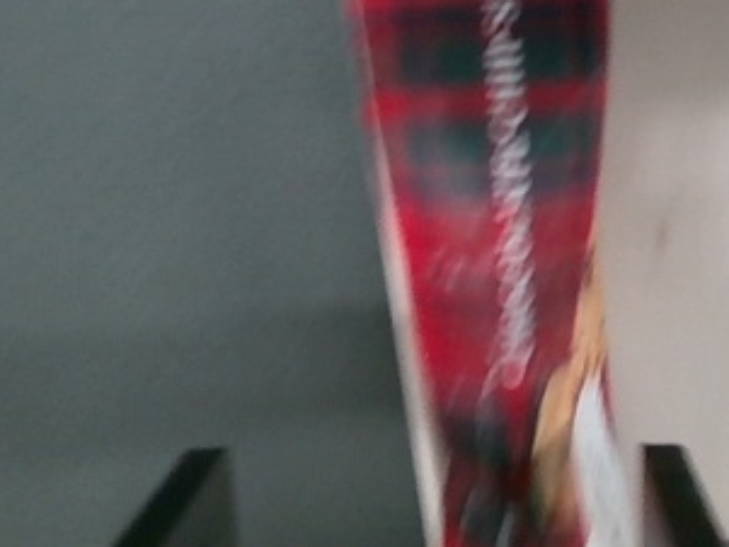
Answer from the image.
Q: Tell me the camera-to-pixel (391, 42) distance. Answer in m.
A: Looking through the camera, pixel (391, 42) is about 0.149 m away.
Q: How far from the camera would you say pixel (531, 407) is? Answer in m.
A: Relative to the camera, pixel (531, 407) sits at a depth of 0.165 m.
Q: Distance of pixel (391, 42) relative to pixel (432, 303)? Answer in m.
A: From pixel (432, 303) to pixel (391, 42) it is 0.045 m.
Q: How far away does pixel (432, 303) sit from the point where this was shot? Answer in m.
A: The range from the camera to pixel (432, 303) is 0.164 m.
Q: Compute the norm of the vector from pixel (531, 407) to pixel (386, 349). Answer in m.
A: The segment joining pixel (531, 407) and pixel (386, 349) has a length of 0.091 m.
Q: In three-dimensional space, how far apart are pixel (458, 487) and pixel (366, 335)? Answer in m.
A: A straight line from pixel (458, 487) to pixel (366, 335) would be 0.080 m long.
